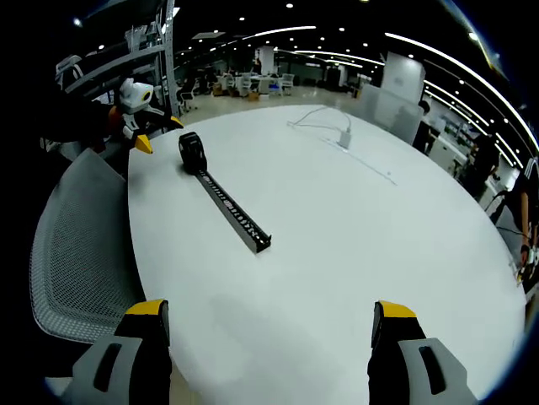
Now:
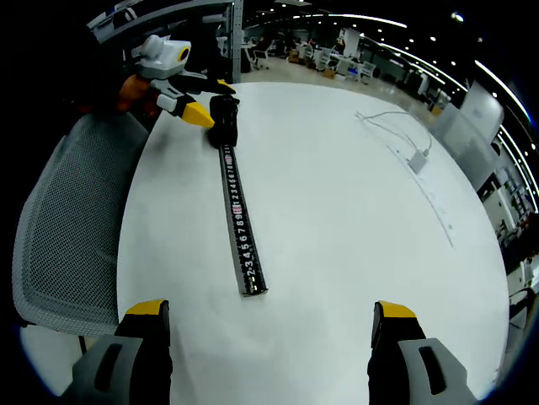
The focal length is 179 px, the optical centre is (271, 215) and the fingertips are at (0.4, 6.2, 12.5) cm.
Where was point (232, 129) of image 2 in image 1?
[202, 159]
